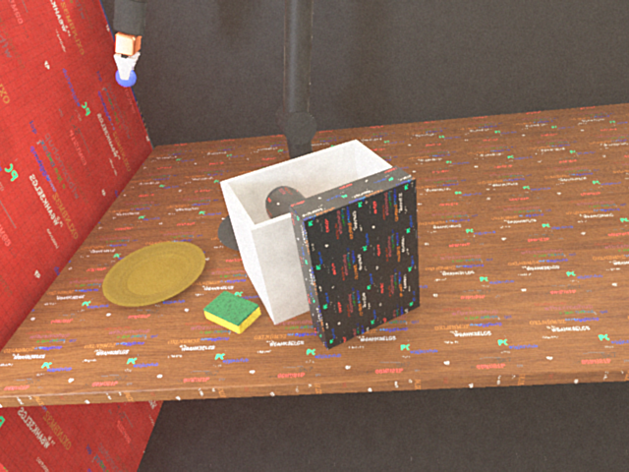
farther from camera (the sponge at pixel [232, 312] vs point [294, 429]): point [294, 429]
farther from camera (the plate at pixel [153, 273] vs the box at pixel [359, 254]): plate
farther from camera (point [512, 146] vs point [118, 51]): point [512, 146]
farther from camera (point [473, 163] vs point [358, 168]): point [473, 163]
